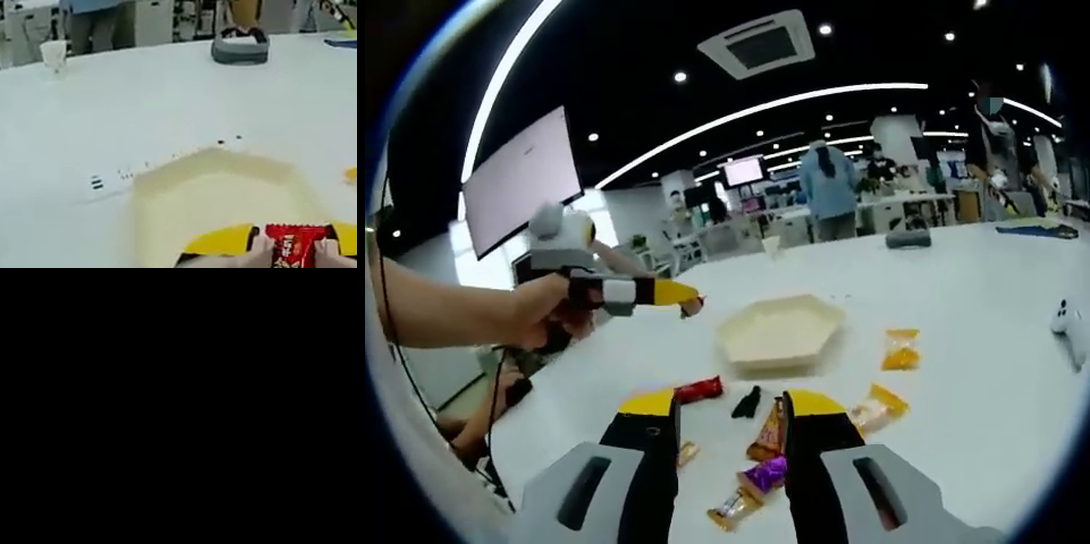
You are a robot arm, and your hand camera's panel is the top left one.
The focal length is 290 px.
Prompt: Would you say the spot at [338, 86] sits under 1100 millimeters away from the camera?
Response: yes

Prompt: Give an estimate of the distance between the spot at [338, 86] and the cream hexagonal tray seen at [211, 192]. Answer in a sentence.
Response: Taking depth into account, the spot at [338, 86] and the cream hexagonal tray seen at [211, 192] are 489 millimeters apart.

Prompt: Which sits further from the lens, the cream hexagonal tray seen at [211, 192] or the red-wrapped candy seen at [289, 260]? Answer in a sentence.
Response: As for the red-wrapped candy seen at [289, 260] and the cream hexagonal tray seen at [211, 192], the farther away is the cream hexagonal tray.

Prompt: From the camera, how far is the spot at [74, 200]? Answer in a sentence.
Response: The distance from the camera to the spot at [74, 200] is 344 millimeters.

Prompt: Is the spot at [108, 8] less than 3000 millimeters out from the lens?
Response: yes

Prompt: Is the spot at [136, 226] nearer than 100 millimeters to the camera or not?
Response: no

